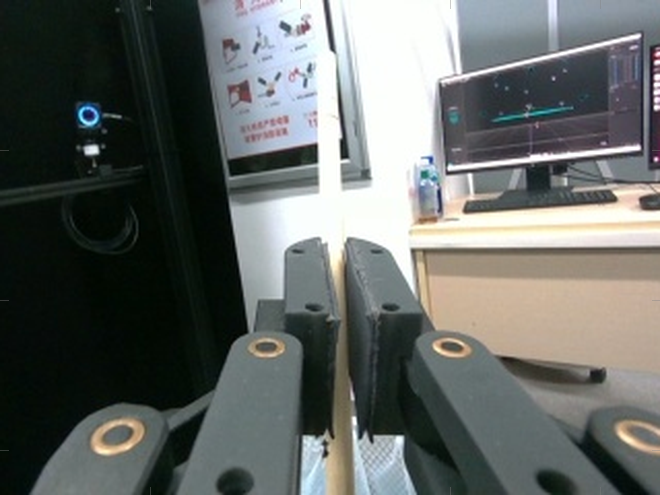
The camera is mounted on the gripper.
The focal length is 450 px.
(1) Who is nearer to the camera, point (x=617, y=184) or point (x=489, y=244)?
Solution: Point (x=489, y=244) is closest.
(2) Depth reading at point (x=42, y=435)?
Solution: Around 128 cm.
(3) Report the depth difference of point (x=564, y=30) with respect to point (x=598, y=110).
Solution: That's about 28 cm.
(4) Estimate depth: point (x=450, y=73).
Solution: 182 cm or so.
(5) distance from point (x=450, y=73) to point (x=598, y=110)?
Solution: About 57 cm, straight-line.
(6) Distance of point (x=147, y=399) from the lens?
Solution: 159 cm, roughly.
